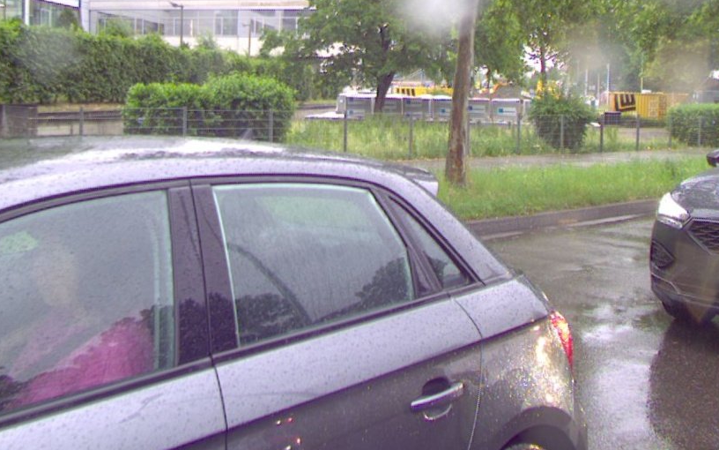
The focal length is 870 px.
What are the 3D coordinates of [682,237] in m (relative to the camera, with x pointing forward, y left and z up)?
(6.01, -2.12, -0.06)

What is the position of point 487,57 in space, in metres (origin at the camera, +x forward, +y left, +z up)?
(33.54, -4.88, 6.17)

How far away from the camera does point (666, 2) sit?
85.5 feet

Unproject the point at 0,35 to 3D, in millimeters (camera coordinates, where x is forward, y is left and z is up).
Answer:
(18479, 7949, 3983)

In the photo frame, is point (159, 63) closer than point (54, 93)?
No

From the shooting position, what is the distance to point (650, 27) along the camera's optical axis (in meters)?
28.4

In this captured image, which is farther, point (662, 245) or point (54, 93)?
point (54, 93)

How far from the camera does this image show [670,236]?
20.0ft

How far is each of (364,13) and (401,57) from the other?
6.97ft

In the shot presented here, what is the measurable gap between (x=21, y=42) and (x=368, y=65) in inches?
621

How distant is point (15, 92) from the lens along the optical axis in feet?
64.5

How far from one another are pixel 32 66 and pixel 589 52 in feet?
143

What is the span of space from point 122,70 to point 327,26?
9.45 meters

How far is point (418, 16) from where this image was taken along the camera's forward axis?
32.4 m

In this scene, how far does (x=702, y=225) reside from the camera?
5905 millimetres

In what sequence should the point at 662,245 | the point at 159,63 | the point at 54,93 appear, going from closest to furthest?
1. the point at 662,245
2. the point at 54,93
3. the point at 159,63

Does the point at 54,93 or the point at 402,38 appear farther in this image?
the point at 402,38

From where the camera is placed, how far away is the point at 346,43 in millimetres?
34233

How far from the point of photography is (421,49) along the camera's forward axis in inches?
1370

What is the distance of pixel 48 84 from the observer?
68.7 feet

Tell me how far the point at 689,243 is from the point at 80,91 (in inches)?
772

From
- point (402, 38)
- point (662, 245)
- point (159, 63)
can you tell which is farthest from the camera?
point (402, 38)

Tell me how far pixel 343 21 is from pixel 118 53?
1044cm
